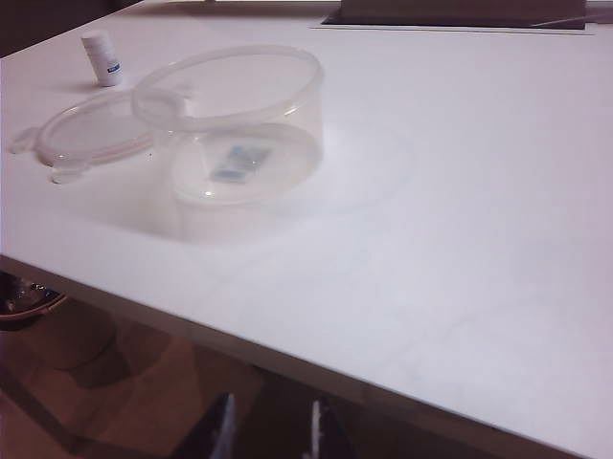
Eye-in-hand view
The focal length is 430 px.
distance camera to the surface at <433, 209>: 313 mm
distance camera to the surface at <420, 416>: 209 mm
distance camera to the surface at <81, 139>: 464 mm
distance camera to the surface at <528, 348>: 220 mm
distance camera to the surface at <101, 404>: 1093 mm
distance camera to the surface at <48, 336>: 1070 mm
